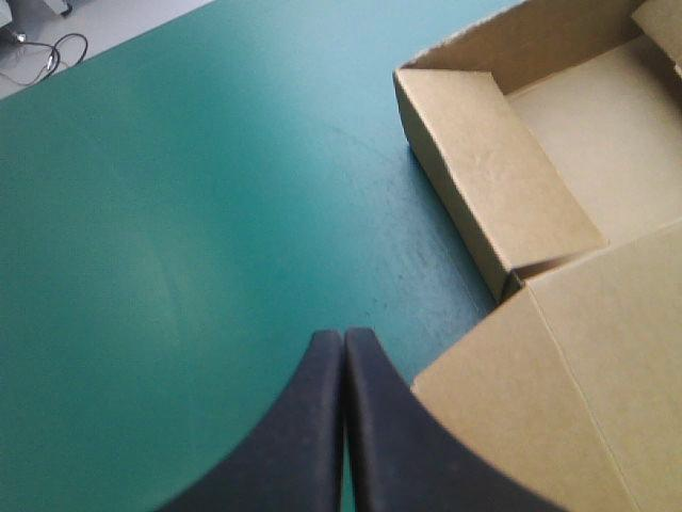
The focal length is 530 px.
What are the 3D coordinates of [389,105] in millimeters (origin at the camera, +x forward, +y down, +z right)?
(525, -124, 53)

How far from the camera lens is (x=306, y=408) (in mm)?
83

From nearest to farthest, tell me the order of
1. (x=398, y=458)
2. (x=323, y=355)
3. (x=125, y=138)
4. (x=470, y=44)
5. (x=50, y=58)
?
(x=398, y=458), (x=323, y=355), (x=470, y=44), (x=125, y=138), (x=50, y=58)

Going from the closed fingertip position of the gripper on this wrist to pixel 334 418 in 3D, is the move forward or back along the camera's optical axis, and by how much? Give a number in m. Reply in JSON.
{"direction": "back", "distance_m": 0.036}

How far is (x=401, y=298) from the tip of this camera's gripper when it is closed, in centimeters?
33.0

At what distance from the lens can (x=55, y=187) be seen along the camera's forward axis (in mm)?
577

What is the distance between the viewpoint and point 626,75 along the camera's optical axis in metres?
0.461

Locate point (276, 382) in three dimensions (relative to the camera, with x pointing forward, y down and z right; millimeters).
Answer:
(439, 127, -50)

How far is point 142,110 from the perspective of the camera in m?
0.596

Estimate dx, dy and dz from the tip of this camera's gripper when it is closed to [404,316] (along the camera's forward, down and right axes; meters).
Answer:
(0.318, 0.041, 0.055)

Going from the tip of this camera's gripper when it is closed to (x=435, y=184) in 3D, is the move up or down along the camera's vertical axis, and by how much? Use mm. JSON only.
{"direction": "up", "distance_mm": 71}

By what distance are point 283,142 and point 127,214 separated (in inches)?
6.94

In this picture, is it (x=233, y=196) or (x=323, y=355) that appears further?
(x=233, y=196)

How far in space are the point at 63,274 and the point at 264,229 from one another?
211mm

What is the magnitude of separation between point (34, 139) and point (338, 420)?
0.641 metres

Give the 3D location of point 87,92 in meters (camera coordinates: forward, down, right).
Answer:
(0.627, -0.162, -0.293)

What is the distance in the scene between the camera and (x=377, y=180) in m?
0.493

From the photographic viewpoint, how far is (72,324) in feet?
1.650

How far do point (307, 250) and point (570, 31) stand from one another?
28.5cm

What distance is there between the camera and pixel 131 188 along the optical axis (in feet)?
1.817

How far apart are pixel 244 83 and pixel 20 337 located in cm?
33.9

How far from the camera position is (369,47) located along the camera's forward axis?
56.2 cm

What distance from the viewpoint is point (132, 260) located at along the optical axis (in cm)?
51.7

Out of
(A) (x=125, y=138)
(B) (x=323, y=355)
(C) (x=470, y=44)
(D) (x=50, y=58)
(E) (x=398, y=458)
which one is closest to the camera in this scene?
(E) (x=398, y=458)

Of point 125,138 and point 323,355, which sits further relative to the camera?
point 125,138

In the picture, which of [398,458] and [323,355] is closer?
[398,458]

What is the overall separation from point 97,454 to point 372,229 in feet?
0.986
